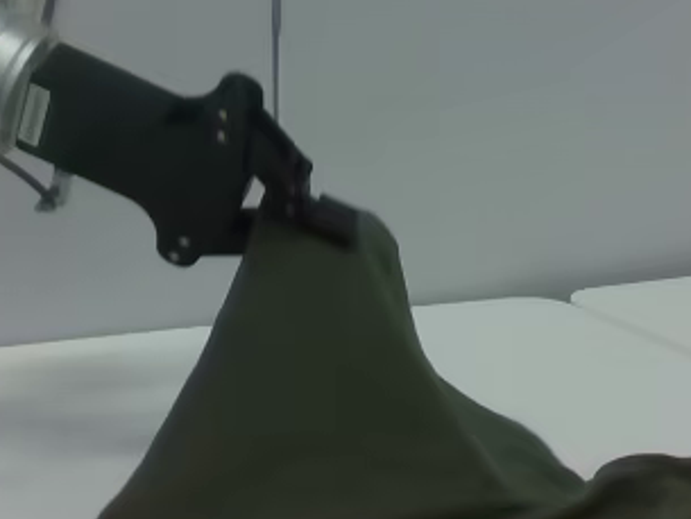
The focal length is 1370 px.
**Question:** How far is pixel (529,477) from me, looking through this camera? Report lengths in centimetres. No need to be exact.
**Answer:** 58 cm.

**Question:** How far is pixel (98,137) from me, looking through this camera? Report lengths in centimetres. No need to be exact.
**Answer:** 56 cm.

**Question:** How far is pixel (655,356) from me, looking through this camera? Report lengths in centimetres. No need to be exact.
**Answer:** 80 cm.

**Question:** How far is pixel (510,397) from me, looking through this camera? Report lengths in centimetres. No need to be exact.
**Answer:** 72 cm.

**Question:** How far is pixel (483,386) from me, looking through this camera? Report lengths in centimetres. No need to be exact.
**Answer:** 74 cm.

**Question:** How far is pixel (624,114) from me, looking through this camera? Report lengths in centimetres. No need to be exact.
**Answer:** 96 cm.

